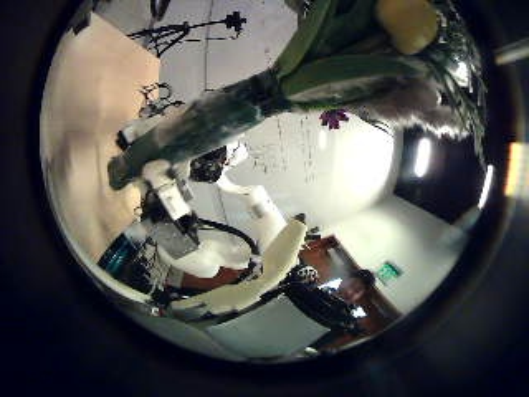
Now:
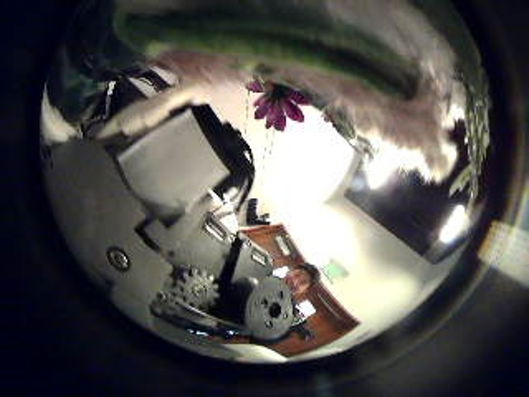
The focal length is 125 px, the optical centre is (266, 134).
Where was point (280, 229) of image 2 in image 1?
[331, 240]
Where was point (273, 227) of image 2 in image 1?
[324, 240]
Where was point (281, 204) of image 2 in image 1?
[332, 214]
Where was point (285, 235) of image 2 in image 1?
[337, 246]
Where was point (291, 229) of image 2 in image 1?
[343, 238]
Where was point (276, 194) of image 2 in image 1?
[324, 205]
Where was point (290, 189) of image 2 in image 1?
[336, 197]
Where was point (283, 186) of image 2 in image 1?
[329, 195]
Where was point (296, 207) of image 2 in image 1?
[346, 215]
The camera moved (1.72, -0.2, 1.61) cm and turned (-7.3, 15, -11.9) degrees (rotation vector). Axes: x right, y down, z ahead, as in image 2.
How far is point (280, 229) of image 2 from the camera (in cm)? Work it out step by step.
In image 1: (331, 240)
Lens distortion: too large to triangulate
Depth by eye: about 137.2 cm
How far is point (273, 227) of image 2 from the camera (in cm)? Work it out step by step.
In image 1: (324, 240)
Lens distortion: too large to triangulate
Depth by eye: about 134.2 cm
